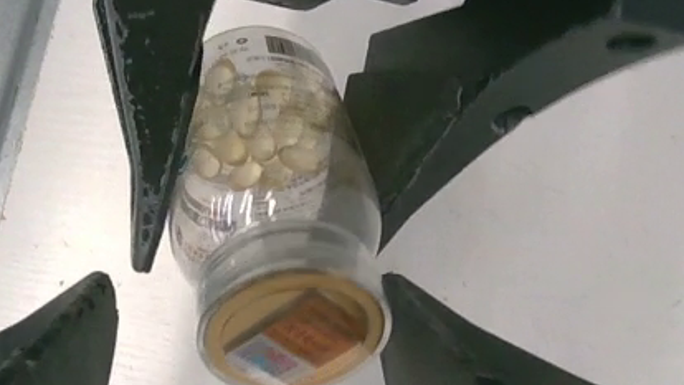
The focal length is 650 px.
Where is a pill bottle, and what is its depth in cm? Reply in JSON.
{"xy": [275, 209], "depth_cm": 13.4}
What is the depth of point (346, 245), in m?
0.129
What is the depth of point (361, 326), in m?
0.129
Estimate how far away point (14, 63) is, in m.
0.349
